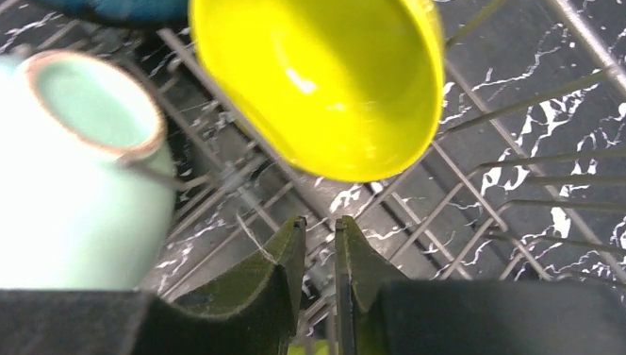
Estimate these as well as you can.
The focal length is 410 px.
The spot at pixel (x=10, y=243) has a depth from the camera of 0.14 m.
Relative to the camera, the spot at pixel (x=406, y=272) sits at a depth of 0.28 m.
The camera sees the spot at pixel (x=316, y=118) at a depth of 0.21 m.
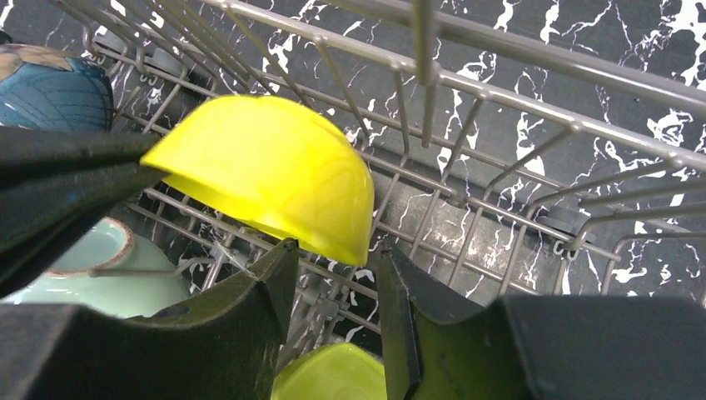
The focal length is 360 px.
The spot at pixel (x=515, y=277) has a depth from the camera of 0.26 m.
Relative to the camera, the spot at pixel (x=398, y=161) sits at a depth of 0.28 m.
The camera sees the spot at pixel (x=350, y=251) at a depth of 0.15 m.
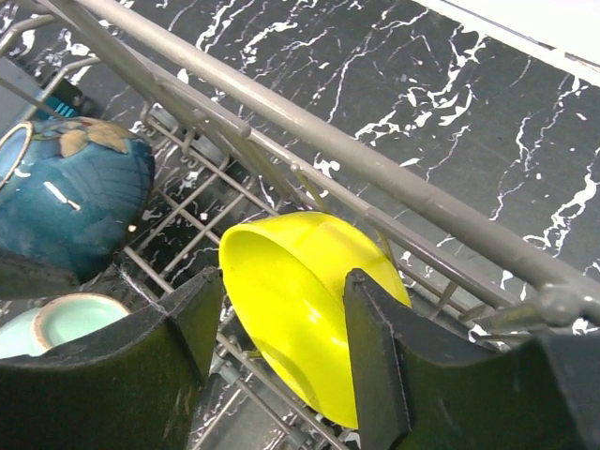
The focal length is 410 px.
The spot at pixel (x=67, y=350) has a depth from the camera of 0.07 m.
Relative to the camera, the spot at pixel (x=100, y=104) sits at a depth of 0.41 m.
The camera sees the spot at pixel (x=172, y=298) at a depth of 0.11 m.
